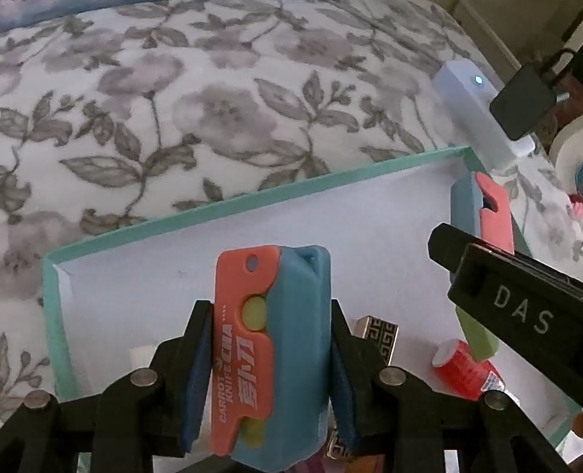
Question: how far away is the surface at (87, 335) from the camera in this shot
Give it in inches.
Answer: 6.5

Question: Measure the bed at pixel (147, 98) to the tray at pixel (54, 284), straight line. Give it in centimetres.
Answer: 15.3

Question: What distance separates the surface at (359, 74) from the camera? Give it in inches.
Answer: 11.4

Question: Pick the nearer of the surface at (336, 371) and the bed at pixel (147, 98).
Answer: surface at (336, 371)

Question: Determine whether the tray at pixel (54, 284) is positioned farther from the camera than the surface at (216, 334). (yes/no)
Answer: yes

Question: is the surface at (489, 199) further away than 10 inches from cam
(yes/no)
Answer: no

